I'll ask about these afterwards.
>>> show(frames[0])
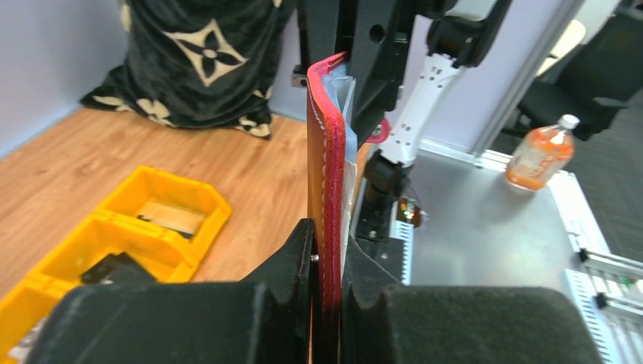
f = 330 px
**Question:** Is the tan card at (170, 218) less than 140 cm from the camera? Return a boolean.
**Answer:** True

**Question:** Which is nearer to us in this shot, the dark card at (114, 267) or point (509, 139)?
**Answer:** dark card at (114, 267)

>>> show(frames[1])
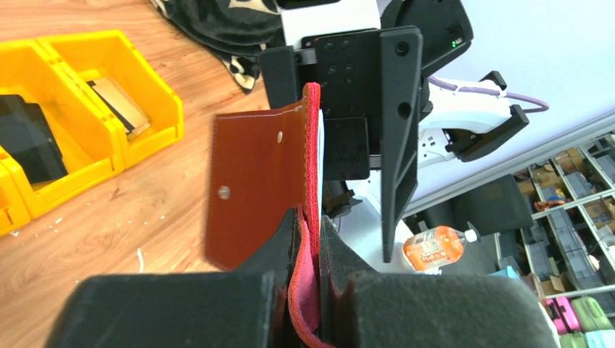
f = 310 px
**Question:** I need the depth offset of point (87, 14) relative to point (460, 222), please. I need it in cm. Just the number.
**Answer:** -194.0

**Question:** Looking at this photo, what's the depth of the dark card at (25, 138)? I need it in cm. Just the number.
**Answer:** 38.1

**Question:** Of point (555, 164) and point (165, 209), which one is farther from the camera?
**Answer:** point (555, 164)

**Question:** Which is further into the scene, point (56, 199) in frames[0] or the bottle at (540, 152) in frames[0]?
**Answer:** bottle at (540, 152) in frames[0]

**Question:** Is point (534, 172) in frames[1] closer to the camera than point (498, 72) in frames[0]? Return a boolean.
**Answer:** False

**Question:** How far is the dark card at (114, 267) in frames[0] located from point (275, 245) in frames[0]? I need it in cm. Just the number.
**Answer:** 26.5

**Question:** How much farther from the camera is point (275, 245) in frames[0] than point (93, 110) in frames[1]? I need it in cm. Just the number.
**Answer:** 23.0

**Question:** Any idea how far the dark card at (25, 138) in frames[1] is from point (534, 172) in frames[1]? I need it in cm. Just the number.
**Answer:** 660.5

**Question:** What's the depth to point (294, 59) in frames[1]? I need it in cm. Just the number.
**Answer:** 18.5

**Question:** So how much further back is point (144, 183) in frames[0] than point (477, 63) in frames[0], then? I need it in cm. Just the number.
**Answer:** 10.8

